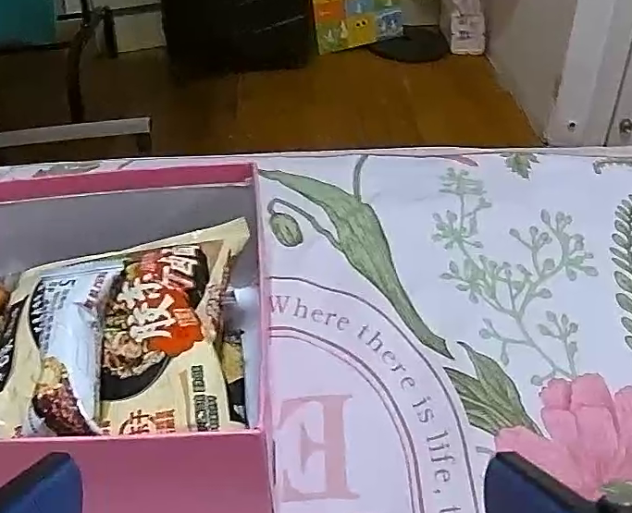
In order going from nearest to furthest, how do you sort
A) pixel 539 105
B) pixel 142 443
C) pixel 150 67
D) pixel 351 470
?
pixel 142 443 < pixel 351 470 < pixel 539 105 < pixel 150 67

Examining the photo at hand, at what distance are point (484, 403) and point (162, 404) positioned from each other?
0.664 ft

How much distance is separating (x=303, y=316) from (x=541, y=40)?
1.26 meters

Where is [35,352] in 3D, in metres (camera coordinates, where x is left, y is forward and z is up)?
(0.147, 0.341, -0.049)

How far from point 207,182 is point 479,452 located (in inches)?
9.30

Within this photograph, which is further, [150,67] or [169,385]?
[150,67]

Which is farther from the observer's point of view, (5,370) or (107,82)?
(107,82)

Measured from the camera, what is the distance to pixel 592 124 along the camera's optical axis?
1.47 meters

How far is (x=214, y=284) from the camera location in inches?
14.97

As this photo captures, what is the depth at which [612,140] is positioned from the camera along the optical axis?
1.49 meters

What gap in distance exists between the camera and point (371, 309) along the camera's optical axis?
48.2 cm

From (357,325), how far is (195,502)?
196mm

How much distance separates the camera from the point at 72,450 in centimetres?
27.5

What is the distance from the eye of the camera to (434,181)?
2.027 ft

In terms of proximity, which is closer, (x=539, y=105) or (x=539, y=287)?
(x=539, y=287)

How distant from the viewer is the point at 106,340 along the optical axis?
1.134 ft

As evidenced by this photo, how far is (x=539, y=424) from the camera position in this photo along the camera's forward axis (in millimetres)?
402

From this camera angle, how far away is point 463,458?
38.7cm

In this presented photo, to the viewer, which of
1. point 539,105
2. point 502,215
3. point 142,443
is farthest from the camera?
point 539,105

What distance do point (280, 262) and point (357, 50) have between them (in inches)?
56.93

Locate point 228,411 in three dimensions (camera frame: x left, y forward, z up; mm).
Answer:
(40, 311, -71)

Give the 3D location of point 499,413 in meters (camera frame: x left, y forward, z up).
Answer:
(-0.113, 0.405, -0.094)

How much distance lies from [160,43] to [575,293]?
5.128 feet
